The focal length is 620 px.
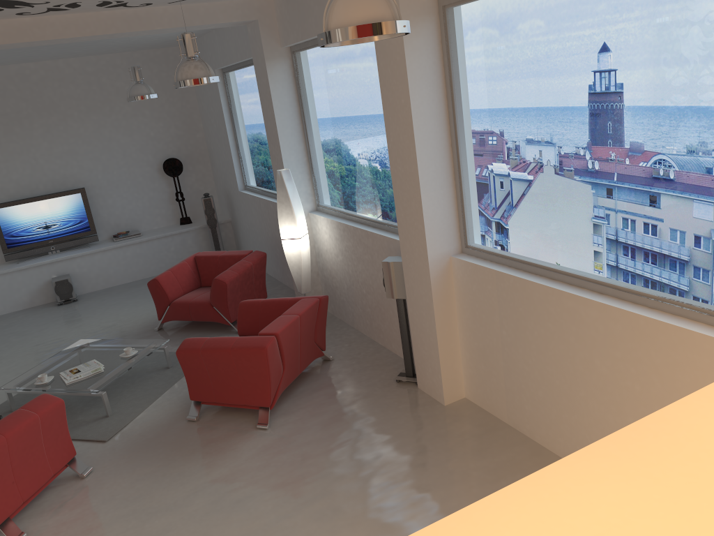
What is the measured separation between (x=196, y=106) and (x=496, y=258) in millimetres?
7629

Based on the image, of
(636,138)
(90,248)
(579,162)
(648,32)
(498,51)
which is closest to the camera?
(648,32)

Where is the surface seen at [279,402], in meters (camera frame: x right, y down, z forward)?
(-0.67, 1.17, 5.38)

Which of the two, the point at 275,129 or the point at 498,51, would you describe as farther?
the point at 275,129

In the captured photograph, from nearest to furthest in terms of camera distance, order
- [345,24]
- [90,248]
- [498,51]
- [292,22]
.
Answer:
1. [345,24]
2. [498,51]
3. [292,22]
4. [90,248]

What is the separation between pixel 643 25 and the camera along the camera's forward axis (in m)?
2.91

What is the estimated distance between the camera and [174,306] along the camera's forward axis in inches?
287

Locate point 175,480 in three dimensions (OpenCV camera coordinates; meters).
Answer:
(-1.31, 1.54, 4.47)

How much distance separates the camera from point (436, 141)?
4408 mm

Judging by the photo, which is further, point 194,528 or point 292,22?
point 292,22

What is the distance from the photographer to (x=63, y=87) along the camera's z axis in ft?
31.2

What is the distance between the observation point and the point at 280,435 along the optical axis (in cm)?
486

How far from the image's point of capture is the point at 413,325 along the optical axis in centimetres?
507

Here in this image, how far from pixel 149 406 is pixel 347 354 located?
1.91 metres

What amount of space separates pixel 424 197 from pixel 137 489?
2942 mm

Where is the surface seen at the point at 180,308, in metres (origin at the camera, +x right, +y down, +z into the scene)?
(-2.07, 0.48, 7.24)

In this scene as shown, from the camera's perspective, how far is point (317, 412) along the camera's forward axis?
16.8ft

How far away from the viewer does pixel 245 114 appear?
8679mm

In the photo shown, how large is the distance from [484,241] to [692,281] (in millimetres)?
1627

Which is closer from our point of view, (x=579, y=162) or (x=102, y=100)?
(x=579, y=162)

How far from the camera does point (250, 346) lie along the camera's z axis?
16.0 feet

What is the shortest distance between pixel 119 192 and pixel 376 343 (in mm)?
5991

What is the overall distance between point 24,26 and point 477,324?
4.73m
